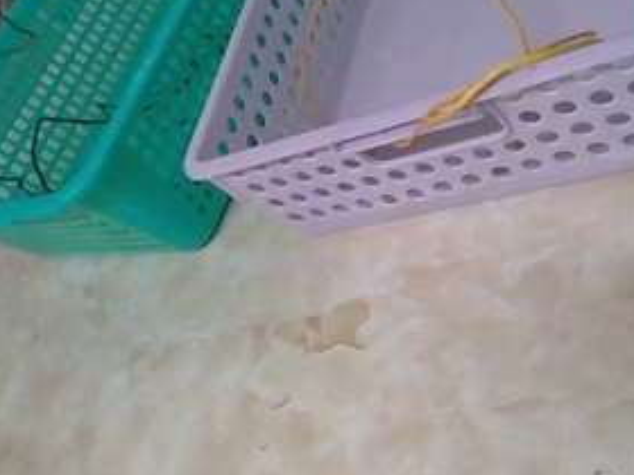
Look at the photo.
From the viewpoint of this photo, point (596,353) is 33.1 centimetres away.
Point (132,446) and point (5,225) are 13.6 centimetres apart.
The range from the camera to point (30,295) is 64.8 centimetres.
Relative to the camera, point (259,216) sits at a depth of 51.7 centimetres.
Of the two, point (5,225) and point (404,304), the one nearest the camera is point (404,304).
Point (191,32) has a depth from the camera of 48.7 centimetres.
